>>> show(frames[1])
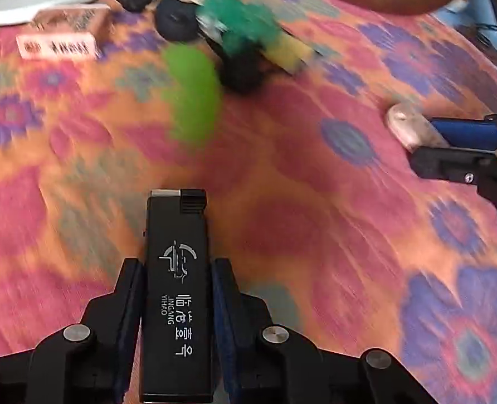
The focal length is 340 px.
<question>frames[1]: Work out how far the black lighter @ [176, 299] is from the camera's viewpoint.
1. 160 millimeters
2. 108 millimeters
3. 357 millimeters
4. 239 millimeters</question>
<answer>2</answer>
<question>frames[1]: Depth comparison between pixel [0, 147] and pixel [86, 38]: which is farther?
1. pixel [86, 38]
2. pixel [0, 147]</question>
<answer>1</answer>
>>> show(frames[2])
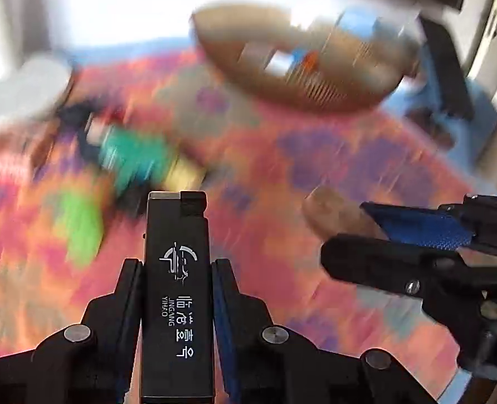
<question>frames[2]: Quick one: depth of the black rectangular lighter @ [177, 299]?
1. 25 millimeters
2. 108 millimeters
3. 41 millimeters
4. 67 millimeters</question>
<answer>2</answer>
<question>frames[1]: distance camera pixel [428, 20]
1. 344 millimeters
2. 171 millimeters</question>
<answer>1</answer>
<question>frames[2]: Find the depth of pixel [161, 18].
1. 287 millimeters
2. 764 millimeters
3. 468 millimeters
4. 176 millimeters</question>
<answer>3</answer>
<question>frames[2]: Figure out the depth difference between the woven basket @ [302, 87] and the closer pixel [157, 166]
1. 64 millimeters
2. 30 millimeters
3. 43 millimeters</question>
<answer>1</answer>
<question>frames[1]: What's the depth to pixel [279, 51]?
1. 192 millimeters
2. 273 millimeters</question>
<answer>1</answer>
